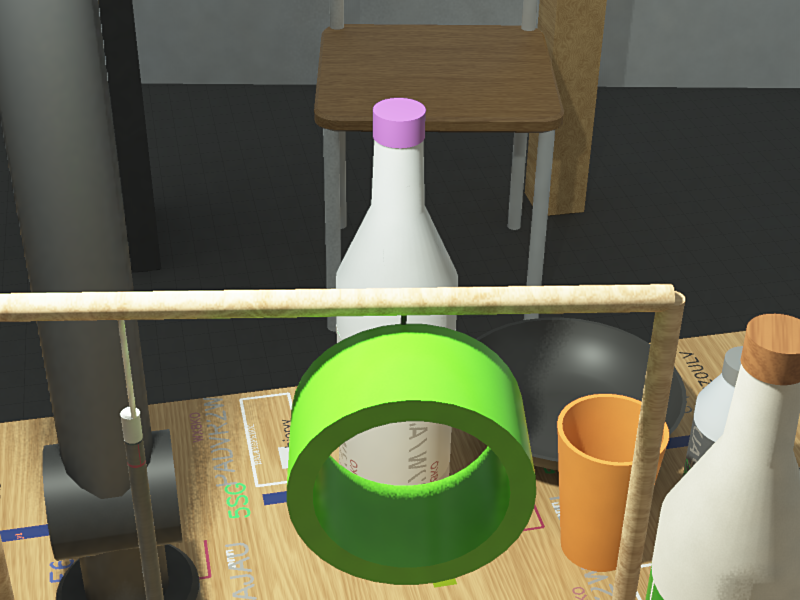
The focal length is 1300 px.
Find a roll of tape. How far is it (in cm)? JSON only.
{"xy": [413, 516], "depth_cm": 54.5}
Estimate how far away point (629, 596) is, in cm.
59.9
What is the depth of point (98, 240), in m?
0.632
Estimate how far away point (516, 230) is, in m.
2.830
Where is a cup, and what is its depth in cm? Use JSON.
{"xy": [594, 479], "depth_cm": 80.5}
